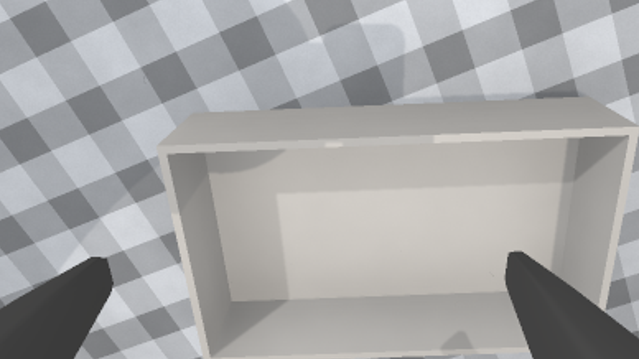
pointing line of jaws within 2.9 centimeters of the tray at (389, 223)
no

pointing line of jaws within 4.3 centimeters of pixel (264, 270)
no

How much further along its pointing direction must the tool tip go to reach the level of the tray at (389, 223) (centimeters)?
That'd be 11.3 centimeters.

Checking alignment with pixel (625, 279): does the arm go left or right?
My answer: right.

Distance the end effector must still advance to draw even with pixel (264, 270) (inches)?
About 4.5 inches along the axis.

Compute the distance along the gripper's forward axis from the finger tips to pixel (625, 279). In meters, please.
Roughly 0.113 meters.

